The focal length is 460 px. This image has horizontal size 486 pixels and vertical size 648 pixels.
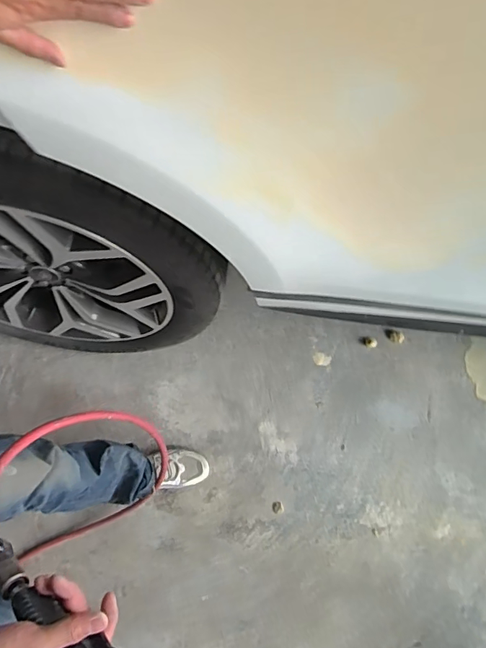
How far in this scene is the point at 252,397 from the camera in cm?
122.7

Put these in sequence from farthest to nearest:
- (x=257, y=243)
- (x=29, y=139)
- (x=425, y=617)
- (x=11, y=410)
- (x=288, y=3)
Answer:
(x=11, y=410) > (x=425, y=617) > (x=257, y=243) > (x=29, y=139) > (x=288, y=3)

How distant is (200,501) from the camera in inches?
44.00

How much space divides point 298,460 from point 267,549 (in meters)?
0.225

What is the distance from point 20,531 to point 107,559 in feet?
0.709

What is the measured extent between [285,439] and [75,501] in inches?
21.10

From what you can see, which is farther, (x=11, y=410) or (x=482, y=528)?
(x=11, y=410)

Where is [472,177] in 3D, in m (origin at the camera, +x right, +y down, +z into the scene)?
(0.270, -0.171, 0.565)

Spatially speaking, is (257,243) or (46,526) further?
(46,526)

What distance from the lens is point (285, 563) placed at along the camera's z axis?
1065 mm

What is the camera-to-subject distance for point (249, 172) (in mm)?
563

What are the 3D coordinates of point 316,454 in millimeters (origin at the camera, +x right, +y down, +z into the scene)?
(184, 337, 1169)

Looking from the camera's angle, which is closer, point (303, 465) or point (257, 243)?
point (257, 243)

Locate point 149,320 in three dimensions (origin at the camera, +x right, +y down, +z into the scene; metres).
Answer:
(-0.213, -0.004, 1.040)

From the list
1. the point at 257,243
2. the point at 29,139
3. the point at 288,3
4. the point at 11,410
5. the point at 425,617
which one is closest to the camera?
the point at 288,3

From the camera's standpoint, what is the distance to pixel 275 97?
489 millimetres

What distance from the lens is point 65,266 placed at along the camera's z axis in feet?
3.059

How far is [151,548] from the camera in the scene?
1065mm

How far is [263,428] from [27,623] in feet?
2.799

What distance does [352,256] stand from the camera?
689 millimetres

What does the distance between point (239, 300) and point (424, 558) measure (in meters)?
0.790

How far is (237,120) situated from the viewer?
0.506 metres

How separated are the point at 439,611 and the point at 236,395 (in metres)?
0.670
